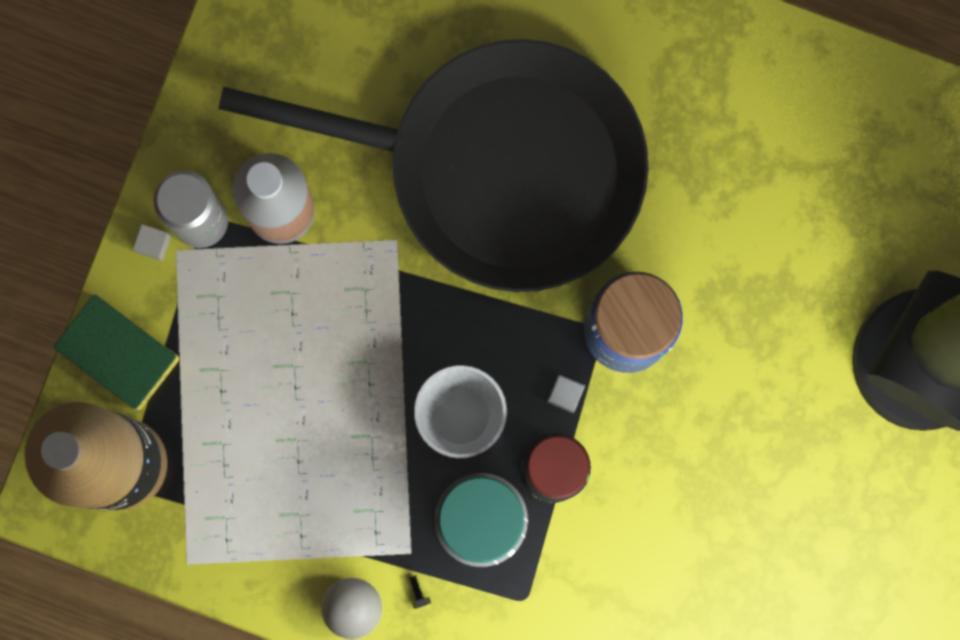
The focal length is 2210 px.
[INFO] the cup near <460, 411> depth from viewpoint: 7 feet
[INFO] the bottle near <274, 198> depth from viewpoint: 6 feet
[INFO] the jar near <633, 322> depth from viewpoint: 6 feet
[INFO] the ball near <351, 608> depth from viewpoint: 7 feet
[INFO] the spot at pixel <27, 494> depth from viewpoint: 7 feet
[INFO] the spot at pixel <438, 510> depth from viewpoint: 6 feet
[INFO] distance from the bottle near <274, 198> to the jar near <633, 322>: 1 foot
